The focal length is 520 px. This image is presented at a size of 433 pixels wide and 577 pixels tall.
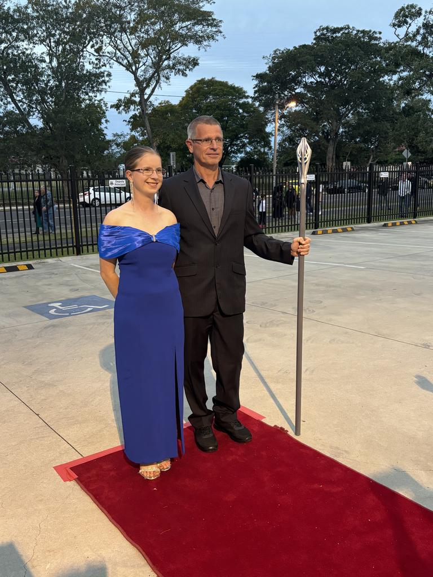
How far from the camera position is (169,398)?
9.78 feet

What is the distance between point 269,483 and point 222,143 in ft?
6.68

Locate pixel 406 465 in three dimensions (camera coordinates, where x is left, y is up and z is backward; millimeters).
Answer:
(-1146, -1071, -3123)

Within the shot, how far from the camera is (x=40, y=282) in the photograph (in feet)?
31.2

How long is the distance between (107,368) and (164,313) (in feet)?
7.23

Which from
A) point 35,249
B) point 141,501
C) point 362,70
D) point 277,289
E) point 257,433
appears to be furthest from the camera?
point 362,70

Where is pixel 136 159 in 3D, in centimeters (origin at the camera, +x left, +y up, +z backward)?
(44, 71, -285)

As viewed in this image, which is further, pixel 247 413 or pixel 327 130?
pixel 327 130

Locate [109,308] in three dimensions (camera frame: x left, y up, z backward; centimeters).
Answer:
(150, -28, -727)

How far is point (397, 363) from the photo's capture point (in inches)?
189

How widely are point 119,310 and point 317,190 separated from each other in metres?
14.0

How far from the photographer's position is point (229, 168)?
20188mm

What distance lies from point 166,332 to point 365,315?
4198 mm

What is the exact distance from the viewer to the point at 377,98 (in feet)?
151

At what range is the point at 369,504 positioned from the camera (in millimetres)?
2730

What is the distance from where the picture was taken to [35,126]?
36125mm

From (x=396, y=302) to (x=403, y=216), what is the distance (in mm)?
14455

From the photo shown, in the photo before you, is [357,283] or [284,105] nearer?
[357,283]

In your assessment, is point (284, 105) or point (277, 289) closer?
point (277, 289)

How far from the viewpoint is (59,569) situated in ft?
7.63

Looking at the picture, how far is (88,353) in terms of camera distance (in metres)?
5.32

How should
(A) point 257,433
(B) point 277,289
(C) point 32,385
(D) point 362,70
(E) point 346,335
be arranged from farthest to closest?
(D) point 362,70, (B) point 277,289, (E) point 346,335, (C) point 32,385, (A) point 257,433

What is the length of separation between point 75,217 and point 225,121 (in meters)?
43.7
